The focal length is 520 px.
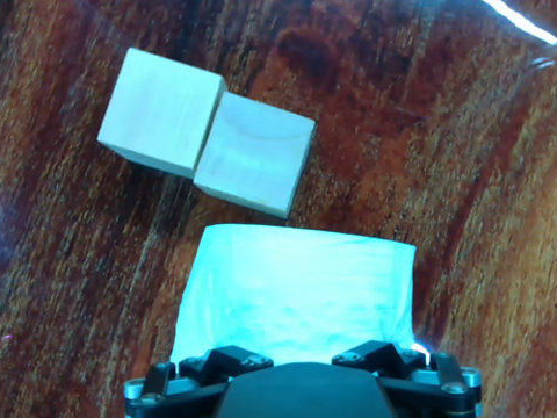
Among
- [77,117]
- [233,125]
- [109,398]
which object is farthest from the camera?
[77,117]

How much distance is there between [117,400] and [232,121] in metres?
0.206

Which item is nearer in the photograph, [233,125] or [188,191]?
[233,125]

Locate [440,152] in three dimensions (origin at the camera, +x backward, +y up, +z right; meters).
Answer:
(-0.376, 0.041, 0.118)

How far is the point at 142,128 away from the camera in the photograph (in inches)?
12.71

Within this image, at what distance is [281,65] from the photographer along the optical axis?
38.7 centimetres

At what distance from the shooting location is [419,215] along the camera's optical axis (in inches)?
14.65

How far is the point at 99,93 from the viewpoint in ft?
1.276

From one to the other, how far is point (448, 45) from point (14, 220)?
336 millimetres

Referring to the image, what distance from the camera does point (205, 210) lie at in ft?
1.236

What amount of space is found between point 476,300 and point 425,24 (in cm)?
20.5

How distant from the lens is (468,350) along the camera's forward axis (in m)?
0.361

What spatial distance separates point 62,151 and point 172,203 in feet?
0.290

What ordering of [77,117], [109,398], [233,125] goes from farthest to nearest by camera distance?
[77,117]
[109,398]
[233,125]

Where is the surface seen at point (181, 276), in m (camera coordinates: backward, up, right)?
(-0.372, -0.048, -0.068)

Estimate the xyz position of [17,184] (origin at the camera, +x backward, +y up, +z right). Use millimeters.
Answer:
(-383, 18, -184)

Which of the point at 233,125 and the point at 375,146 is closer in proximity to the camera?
the point at 233,125

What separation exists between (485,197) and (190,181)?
21.2 centimetres

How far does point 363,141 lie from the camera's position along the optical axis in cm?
37.9

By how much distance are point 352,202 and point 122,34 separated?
0.208 meters

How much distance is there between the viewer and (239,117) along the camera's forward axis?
12.58 inches

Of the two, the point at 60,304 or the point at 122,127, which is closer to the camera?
the point at 122,127

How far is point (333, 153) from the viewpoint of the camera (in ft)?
1.242
